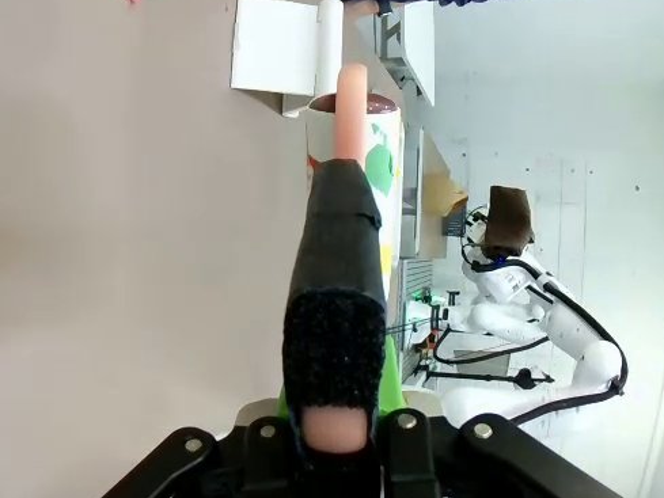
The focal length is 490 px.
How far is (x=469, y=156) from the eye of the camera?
4062mm

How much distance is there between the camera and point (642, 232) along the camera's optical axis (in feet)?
11.709

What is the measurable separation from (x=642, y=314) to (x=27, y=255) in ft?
14.298

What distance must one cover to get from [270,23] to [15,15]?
0.958ft

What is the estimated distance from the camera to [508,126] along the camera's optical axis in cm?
394.9

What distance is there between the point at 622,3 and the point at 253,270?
11.580 ft

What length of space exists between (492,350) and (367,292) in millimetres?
2887

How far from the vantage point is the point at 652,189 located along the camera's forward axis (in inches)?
139.61

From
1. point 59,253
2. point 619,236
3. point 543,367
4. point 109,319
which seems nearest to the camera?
point 59,253

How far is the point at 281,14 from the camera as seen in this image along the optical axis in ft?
1.549

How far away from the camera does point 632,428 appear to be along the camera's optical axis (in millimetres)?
3523

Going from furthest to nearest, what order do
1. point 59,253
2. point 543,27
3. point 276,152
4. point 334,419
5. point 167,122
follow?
point 543,27 → point 276,152 → point 167,122 → point 59,253 → point 334,419

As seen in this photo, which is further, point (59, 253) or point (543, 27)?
point (543, 27)

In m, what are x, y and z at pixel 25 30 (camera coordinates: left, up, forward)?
(0.182, 0.130, 0.232)

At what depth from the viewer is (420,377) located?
103.99 inches

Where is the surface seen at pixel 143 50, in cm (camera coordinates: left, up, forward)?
(14.4, 15.2, 33.7)

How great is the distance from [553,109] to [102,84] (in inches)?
166.44

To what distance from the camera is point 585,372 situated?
37.81 inches

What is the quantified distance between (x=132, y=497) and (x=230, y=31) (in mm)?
457

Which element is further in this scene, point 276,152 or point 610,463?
point 610,463

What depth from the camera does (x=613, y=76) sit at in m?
3.578

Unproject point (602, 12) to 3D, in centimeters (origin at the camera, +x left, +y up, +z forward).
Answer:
(-196.3, 170.4, 289.9)

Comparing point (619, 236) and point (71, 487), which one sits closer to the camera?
point (71, 487)
